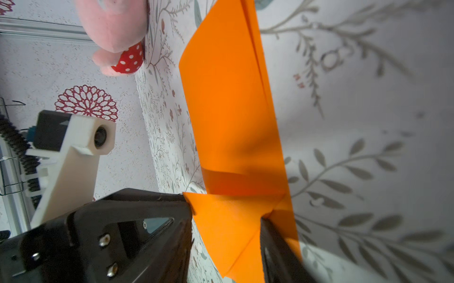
> To move the pink plush toy seen at 114,20 farther from the middle of the picture, which way would it have to go, right or left?
left
> Hooking the pink plush toy seen at 114,20 and towing it rightward across the picture would take it which way, away from the centre or toward the centre?
toward the centre
